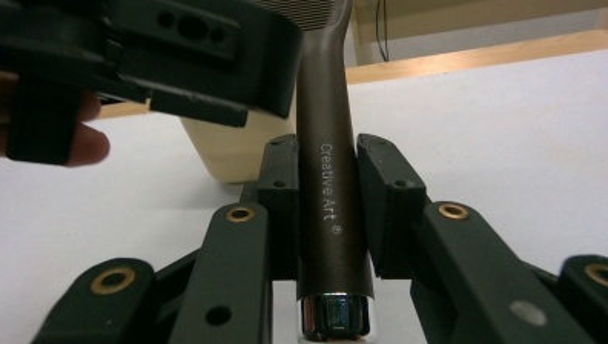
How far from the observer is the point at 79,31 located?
0.068m

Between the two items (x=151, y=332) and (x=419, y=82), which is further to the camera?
(x=419, y=82)

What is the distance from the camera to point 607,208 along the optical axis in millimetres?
191

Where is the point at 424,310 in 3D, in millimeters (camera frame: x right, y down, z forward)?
(25, 29, 70)

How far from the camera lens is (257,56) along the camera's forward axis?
74 millimetres

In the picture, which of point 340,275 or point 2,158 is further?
point 2,158

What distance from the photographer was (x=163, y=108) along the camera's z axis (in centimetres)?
13.7

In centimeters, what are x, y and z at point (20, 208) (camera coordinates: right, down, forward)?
(-30.4, 3.9, 35.6)

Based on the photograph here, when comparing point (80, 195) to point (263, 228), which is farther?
point (80, 195)

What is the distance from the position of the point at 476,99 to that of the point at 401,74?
14.0 cm

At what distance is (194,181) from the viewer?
0.314 metres

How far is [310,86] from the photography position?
0.337 ft

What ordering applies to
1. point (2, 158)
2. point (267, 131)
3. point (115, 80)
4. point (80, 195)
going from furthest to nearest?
point (2, 158) → point (80, 195) → point (267, 131) → point (115, 80)

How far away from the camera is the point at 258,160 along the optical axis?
263 millimetres

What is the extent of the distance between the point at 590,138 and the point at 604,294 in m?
0.247

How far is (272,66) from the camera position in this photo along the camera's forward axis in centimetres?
7.6

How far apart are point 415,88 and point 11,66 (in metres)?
0.335

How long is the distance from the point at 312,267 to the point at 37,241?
332mm

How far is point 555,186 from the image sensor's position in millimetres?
211

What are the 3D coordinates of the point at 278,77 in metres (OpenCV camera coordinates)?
(-0.006, -0.022, 0.077)

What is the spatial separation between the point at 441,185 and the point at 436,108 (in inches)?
4.33

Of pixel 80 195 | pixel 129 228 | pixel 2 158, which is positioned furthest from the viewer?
pixel 2 158
